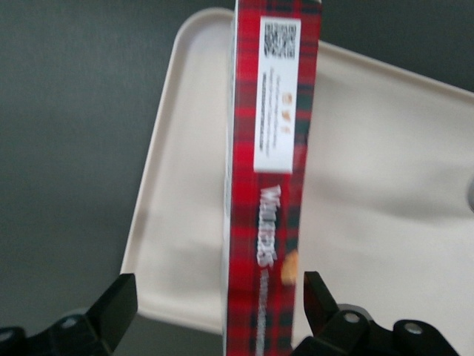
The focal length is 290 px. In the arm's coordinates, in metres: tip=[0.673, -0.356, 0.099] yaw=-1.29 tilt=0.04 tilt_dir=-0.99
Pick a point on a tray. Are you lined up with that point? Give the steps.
Tray: pixel (387, 230)
Where the gripper would land: (220, 235)
Offset right in the picture ≈ 0.154 m
Offset up in the picture ≈ -0.010 m
Picture right, in the arm's axes = (cos(yaw), sin(yaw)) = (cos(-1.29), sin(-1.29)) = (0.277, -0.961)
Picture up, in the arm's axes = (-sin(yaw), cos(yaw)) = (0.961, 0.277)
Move = offset right · picture right + offset up · picture up = 0.154 · (0.277, -0.961) + (-0.010) · (0.961, 0.277) = (0.033, -0.151) m
New position = tip + move = (0.673, -0.356) + (0.033, -0.151) = (0.706, -0.507) m
Distance to move = √(0.033² + (-0.151)²) = 0.155 m
Lined up (within 0.02 m)? 0.155 ≥ 0.02, so no
